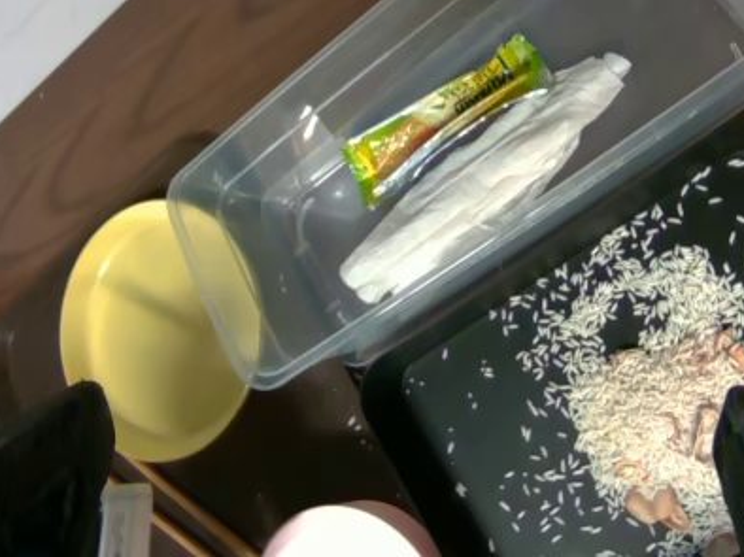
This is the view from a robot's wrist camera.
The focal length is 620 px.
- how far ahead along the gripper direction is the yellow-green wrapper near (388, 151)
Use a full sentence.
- For the fingertips to be even with the yellow-green wrapper near (388, 151), the arm must advance 29.0 cm.
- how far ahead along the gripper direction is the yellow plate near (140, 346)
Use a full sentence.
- For the fingertips to be even with the yellow plate near (140, 346), the arm must advance 30.6 cm.
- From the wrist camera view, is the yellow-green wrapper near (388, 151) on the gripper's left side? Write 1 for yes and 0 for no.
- 1
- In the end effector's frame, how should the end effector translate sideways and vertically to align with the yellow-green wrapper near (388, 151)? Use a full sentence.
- The alignment correction needed for the yellow-green wrapper near (388, 151) in the end effector's frame is 1.3 cm left and 5.2 cm down.
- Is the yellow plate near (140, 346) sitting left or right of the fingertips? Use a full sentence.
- In the photo, the yellow plate near (140, 346) is found to the left of the gripper.
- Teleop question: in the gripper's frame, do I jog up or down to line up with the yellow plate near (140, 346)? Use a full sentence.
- In the gripper frame, the vertical direction toward the yellow plate near (140, 346) is down.
